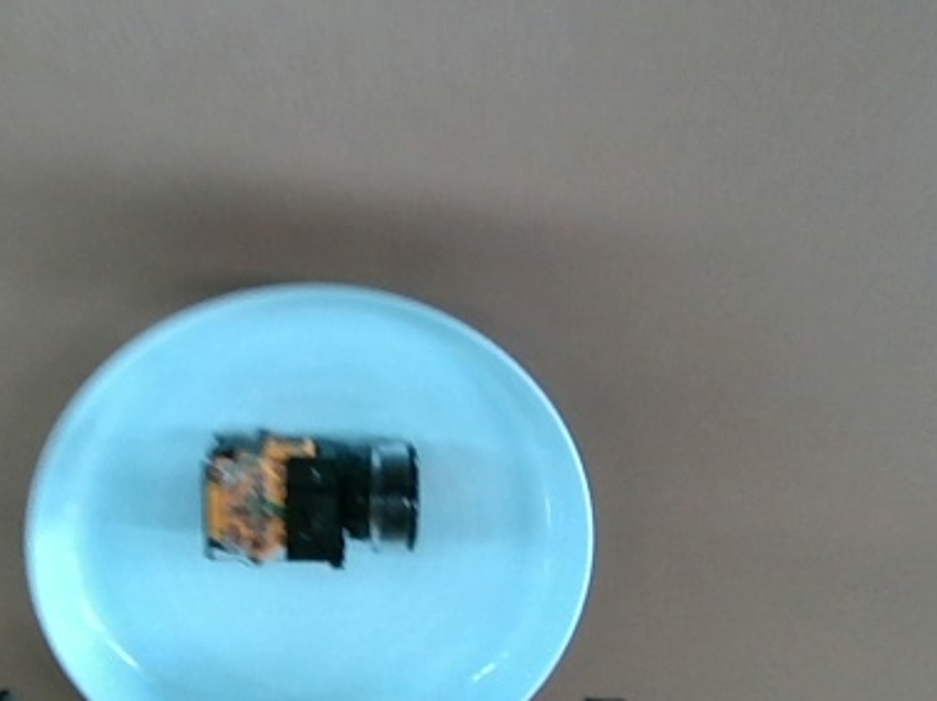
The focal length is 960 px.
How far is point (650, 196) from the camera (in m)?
0.306
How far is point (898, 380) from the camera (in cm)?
33.0
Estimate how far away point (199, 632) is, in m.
0.334
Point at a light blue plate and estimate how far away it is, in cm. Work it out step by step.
Position in the image: (278, 677)
Edge pixels: (28, 539), (591, 539)
Size in the image = 591 - 28 = 563 px
True size: about 18.4 cm
Depth = focal length * true size / size in the image = 960 * 18.4 / 563 = 31.4 cm
